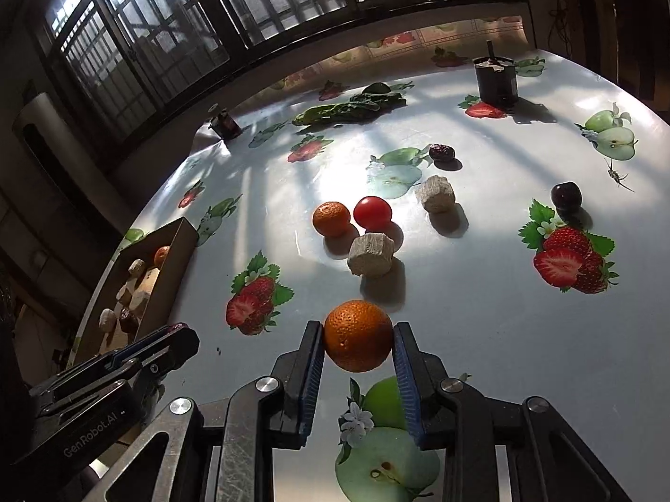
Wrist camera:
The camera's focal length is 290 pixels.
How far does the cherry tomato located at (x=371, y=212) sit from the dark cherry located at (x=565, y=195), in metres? Looks like 0.160 metres.
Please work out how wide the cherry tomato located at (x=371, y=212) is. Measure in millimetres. Close to 31 millimetres.
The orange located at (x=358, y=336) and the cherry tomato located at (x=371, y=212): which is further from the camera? The cherry tomato, by depth.
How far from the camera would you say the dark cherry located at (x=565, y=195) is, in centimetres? Around 17.7 centimetres.
